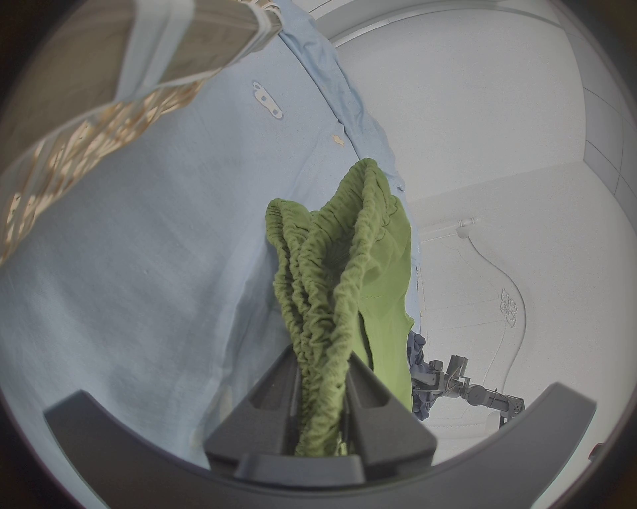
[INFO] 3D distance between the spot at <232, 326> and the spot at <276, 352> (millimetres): 35
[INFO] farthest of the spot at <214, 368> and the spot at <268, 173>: spot at <268, 173>
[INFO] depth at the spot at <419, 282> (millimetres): 1067
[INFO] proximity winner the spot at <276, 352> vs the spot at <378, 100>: spot at <276, 352>
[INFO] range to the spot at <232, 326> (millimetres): 76
